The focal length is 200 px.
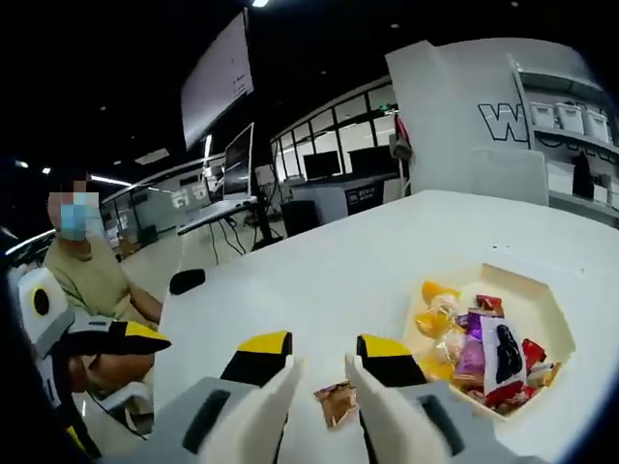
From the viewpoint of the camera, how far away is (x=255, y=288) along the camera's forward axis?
35.2cm

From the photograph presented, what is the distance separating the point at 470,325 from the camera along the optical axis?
14.5cm

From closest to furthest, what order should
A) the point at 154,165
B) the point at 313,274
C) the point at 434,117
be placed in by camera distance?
the point at 313,274
the point at 434,117
the point at 154,165

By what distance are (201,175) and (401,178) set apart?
521.9 centimetres

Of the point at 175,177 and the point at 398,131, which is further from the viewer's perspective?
the point at 175,177

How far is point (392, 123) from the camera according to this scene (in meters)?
2.940

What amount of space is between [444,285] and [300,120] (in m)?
5.357

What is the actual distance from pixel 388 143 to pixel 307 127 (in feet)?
7.661

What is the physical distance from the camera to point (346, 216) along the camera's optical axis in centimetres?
221.3

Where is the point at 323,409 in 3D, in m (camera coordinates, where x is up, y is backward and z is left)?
(-0.142, -0.131, -0.002)

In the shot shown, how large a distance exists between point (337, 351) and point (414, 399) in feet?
0.525

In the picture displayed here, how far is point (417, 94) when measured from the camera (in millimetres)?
1847

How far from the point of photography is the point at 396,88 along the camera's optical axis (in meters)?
2.005

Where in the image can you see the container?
(543, 299)

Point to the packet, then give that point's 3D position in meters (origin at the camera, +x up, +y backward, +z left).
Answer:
[335, 401], at (-0.129, -0.128, -0.011)

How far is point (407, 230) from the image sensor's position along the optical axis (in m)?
0.491

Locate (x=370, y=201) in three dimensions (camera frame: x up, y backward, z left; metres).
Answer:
(0.485, -2.315, -0.579)

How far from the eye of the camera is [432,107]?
180.3cm

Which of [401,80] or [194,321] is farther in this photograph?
[401,80]

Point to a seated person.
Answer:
(91,275)
